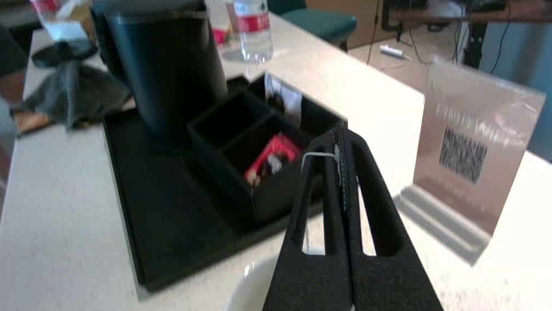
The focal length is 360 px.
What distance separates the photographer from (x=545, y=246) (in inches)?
12.37

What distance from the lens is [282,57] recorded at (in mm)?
748

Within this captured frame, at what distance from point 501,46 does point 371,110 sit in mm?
1308

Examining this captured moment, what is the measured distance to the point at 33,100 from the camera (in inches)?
26.22

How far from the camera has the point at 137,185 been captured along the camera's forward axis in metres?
0.47

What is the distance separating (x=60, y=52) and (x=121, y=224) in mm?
634

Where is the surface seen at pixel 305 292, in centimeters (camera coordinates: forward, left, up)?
(7.2, -0.6, -2.8)

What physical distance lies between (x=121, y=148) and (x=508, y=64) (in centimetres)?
158.4

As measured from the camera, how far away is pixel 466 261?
12.45 inches

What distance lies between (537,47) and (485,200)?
4.604 ft

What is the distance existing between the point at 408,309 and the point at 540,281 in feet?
1.02

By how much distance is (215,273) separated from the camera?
1.152 ft

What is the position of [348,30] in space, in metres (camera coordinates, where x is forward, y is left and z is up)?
(1.625, -0.335, 0.578)

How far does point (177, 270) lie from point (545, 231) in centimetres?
35.6

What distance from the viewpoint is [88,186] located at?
496mm

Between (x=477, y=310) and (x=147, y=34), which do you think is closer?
(x=477, y=310)

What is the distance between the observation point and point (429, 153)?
0.35 meters

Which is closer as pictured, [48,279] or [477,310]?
[477,310]

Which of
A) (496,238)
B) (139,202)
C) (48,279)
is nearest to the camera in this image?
(496,238)

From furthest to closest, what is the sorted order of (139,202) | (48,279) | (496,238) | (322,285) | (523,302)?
(139,202) → (48,279) → (496,238) → (523,302) → (322,285)

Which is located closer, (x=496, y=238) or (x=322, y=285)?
(x=322, y=285)

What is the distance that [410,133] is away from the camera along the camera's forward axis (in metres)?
0.48

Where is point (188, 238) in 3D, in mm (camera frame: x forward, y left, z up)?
(384, 91, -87)
